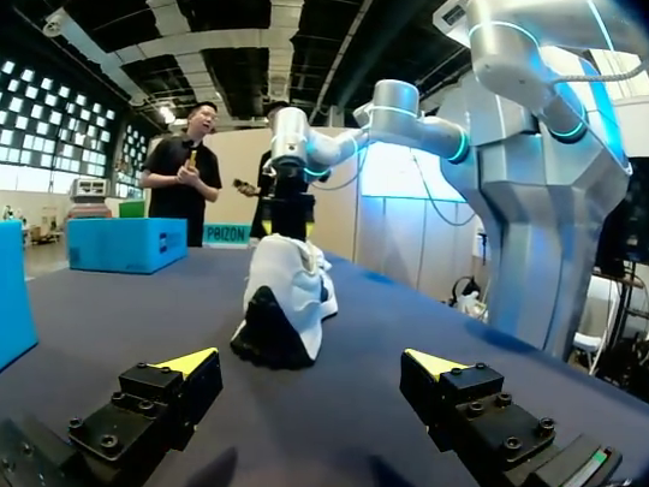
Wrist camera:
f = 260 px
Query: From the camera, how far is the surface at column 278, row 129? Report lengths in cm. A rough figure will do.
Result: About 65 cm.
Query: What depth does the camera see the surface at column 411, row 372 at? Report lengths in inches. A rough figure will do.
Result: It's roughly 4 in from the lens.
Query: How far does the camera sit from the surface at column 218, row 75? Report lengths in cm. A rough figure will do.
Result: I'd estimate 436 cm.
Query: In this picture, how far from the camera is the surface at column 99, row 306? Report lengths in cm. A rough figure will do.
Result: Estimated at 28 cm.
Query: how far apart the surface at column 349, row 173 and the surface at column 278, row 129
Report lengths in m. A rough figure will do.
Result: I'd say 1.86 m.
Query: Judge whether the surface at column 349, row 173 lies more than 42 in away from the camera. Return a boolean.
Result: True
